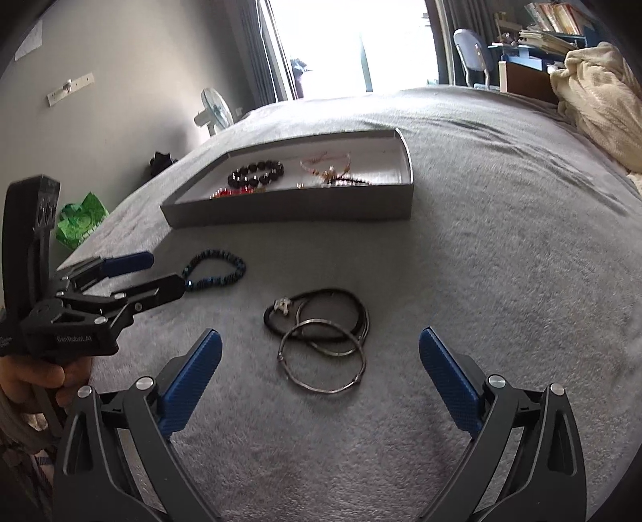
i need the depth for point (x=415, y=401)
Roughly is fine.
I'd say 99 mm.
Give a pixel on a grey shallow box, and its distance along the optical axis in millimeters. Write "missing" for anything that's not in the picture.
(x=289, y=209), 223 mm
